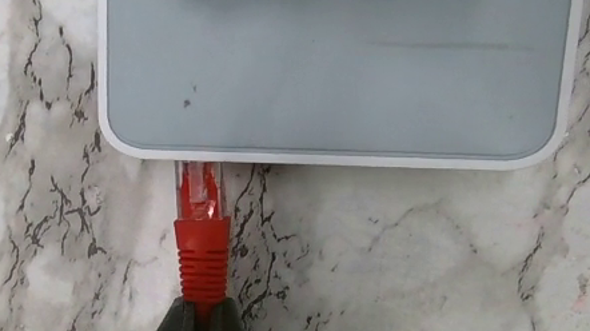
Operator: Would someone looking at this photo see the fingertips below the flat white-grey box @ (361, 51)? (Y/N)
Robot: Y.
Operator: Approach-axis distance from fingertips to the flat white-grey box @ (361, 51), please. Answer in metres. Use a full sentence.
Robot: The gripper's remaining advance to be level with the flat white-grey box @ (361, 51) is 0.023 metres.
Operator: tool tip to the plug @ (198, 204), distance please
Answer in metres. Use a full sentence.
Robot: The gap from the gripper tips to the plug @ (198, 204) is around 0.034 metres.
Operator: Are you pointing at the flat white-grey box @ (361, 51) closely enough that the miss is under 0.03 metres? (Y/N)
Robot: N.
